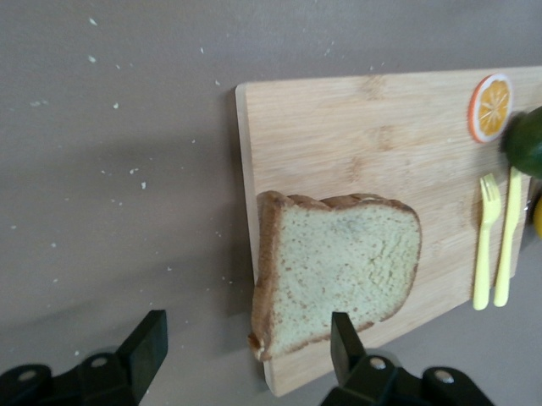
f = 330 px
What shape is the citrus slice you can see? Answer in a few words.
Round, like a flat disc
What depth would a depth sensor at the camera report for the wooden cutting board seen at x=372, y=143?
~0.240 m.
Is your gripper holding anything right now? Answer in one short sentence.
No, the gripper's jaws are open and nothing is held between them.
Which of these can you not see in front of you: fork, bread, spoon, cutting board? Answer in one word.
Spoon
